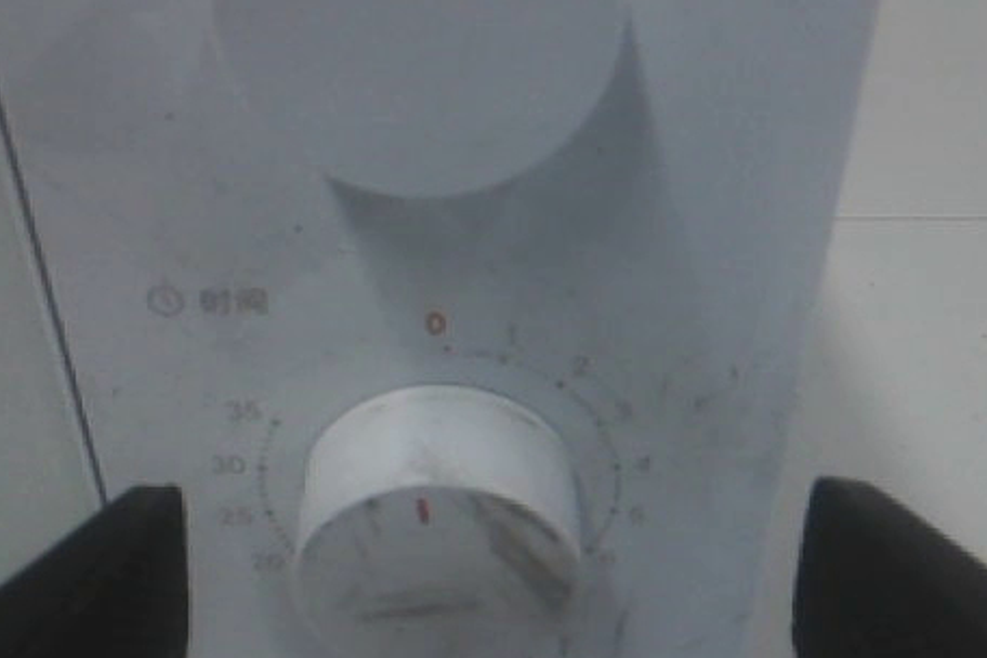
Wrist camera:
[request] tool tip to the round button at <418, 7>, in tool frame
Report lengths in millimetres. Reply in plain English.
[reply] Move the gripper 7 mm to the left, 60 mm up and 4 mm back.
